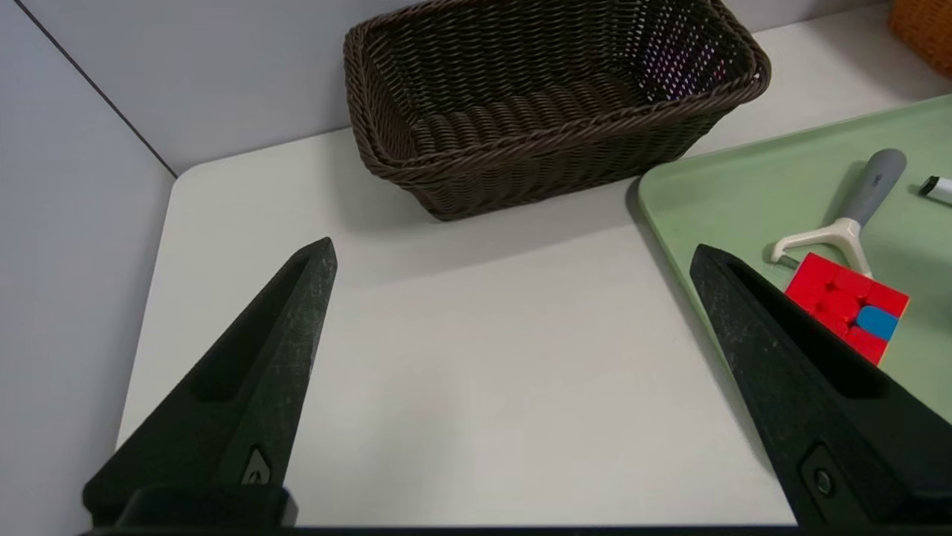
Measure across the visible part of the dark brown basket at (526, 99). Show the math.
Actual span ≈ 29.7 cm
Opposite edges: (353, 130), (753, 40)
Span in the image = √((753 − 353)² + (130 − 40)²) = 410 px
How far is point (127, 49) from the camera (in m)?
0.406
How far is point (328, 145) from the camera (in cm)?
50.4
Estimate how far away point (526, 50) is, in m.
0.459
